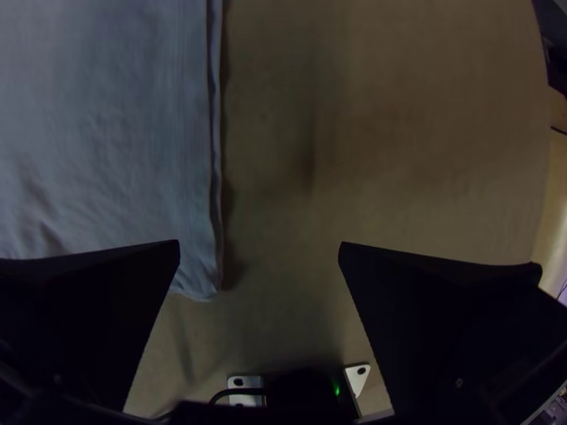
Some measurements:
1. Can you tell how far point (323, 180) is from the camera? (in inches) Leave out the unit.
5.7
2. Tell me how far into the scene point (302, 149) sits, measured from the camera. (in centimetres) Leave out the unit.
13.9
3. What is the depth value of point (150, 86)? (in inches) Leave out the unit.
4.6
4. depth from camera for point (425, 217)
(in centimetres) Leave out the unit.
16.1
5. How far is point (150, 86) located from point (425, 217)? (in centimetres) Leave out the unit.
18.3
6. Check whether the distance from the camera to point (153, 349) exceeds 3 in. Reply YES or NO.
YES
